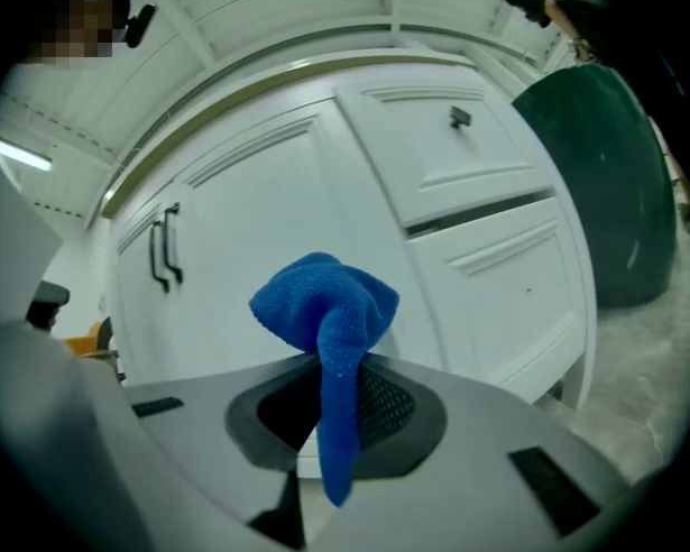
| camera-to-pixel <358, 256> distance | 160 mm |
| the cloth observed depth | 89 mm |
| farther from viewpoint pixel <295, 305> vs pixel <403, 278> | pixel <403, 278> |
